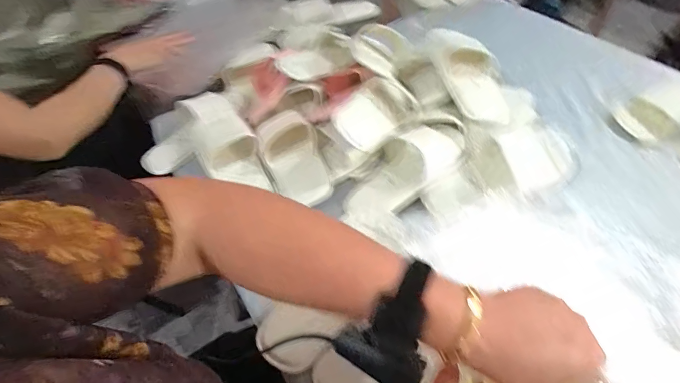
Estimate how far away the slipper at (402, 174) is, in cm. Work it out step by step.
Edge pixels: (349, 212), (446, 134)
True span parallel to the image plane ≈ 20.2 cm
Apparent span = sqrt((446 - 349)^2 + (212 - 134)^2) = 124 px
Focal length ≈ 380 px
Depth = focal length * true span / apparent span = 380 * 20.2 / 124 = 61.9 cm
